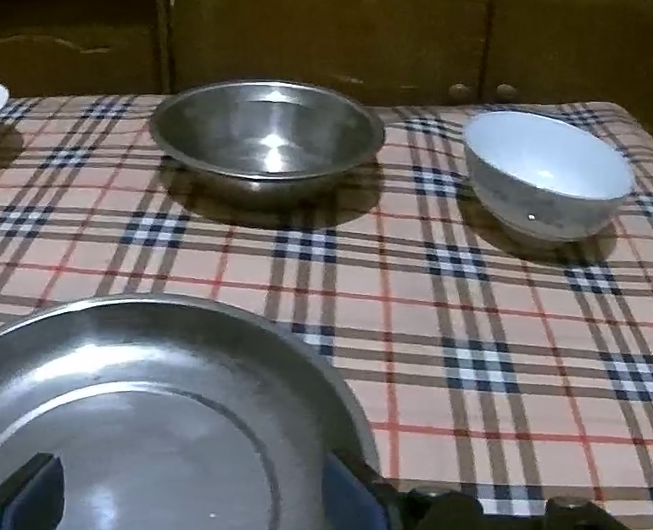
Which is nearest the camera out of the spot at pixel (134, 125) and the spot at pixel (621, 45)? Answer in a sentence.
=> When the spot at pixel (134, 125) and the spot at pixel (621, 45) are compared by distance to the camera, the closer is the spot at pixel (134, 125).
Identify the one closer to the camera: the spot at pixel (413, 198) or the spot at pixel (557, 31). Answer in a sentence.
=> Looking at the spot at pixel (413, 198) and the spot at pixel (557, 31), what sits nearer the lens is the spot at pixel (413, 198).
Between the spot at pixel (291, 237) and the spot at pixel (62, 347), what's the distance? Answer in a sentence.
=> The Euclidean distance from the spot at pixel (291, 237) to the spot at pixel (62, 347) measures 17.7 centimeters.
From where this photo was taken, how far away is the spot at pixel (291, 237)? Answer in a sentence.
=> The distance between the lens and the spot at pixel (291, 237) is 42.3 centimeters.
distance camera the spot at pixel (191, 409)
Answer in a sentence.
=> The distance between the lens and the spot at pixel (191, 409) is 29.0 centimeters.
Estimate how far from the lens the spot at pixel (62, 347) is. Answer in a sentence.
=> The spot at pixel (62, 347) lies at roughly 29.8 centimeters from the camera.
